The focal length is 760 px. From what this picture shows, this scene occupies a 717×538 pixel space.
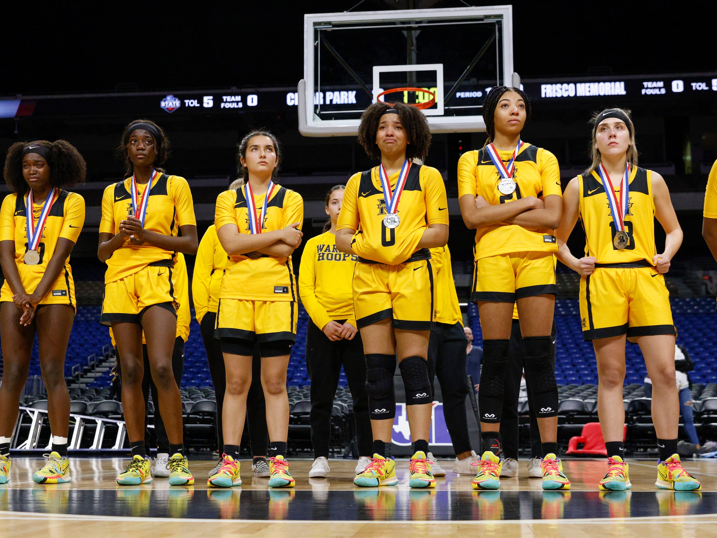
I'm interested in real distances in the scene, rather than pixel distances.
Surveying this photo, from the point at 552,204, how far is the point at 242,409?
1.91 meters

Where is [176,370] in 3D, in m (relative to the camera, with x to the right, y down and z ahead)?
(-1.28, 0.72, 5.36)

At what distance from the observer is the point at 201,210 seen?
2109 centimetres

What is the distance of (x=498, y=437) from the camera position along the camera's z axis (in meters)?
3.75

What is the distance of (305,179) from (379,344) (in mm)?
17991

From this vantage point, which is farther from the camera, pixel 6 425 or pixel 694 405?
pixel 694 405

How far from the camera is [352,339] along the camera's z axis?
4.79m

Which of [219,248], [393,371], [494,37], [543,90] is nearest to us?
[393,371]

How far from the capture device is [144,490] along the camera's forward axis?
366 cm

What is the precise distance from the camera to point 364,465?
4.07 m

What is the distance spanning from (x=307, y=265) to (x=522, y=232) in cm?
166

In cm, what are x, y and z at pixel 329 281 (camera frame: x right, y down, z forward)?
(-19, 8, 484)

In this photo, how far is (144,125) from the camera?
14.4 ft

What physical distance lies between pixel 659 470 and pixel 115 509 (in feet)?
8.03

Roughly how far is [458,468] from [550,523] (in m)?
2.27

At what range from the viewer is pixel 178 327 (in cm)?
550

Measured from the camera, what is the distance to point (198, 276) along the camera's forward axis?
535cm

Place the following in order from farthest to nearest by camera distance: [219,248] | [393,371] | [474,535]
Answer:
[219,248] → [393,371] → [474,535]

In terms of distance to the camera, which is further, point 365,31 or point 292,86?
point 292,86

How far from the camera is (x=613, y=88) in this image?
18603 mm

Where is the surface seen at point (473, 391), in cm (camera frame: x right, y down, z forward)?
(110, 117, 730)

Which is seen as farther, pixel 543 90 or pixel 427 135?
pixel 543 90

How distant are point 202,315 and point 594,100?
51.6 feet
